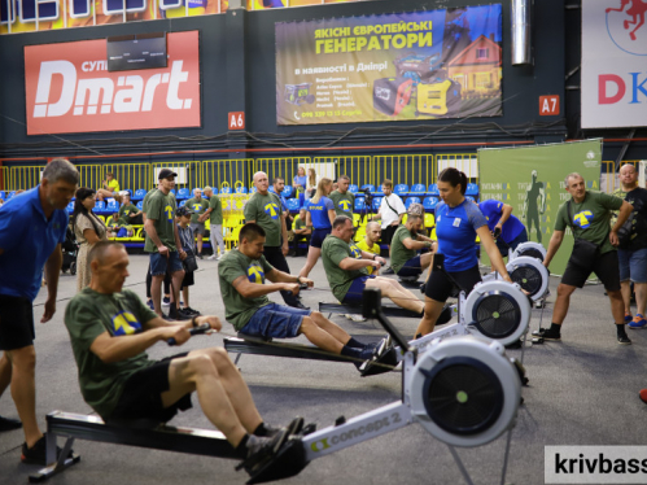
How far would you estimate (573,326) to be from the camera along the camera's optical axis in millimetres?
5723

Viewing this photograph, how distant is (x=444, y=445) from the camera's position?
9.75ft

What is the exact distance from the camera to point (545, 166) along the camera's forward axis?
869cm

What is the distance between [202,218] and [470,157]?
608 cm

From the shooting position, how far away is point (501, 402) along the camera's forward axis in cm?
219

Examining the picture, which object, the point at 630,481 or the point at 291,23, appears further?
the point at 291,23

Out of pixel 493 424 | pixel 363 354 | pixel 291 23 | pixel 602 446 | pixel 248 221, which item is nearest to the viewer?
pixel 493 424

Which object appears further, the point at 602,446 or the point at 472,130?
the point at 472,130

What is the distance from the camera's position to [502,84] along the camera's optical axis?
13.0m

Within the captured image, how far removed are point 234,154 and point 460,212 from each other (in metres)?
11.4

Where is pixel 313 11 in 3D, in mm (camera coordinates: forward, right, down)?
(14301, -241, -5533)

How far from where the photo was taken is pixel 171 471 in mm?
2820

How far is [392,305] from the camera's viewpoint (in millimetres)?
5496

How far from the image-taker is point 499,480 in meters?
2.59

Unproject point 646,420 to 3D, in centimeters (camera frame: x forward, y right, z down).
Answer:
(326, 180, 100)

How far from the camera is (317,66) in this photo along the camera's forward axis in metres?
14.2

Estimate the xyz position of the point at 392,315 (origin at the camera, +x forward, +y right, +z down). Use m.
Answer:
(5.38, 0.62, 0.66)

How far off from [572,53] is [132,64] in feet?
35.1

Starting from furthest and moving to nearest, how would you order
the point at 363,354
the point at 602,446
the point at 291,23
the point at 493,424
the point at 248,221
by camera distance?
the point at 291,23 → the point at 248,221 → the point at 363,354 → the point at 602,446 → the point at 493,424

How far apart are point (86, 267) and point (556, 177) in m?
6.37

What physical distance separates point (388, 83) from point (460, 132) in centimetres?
203

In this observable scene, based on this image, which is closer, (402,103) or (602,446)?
(602,446)

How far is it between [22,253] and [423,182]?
11.6 meters
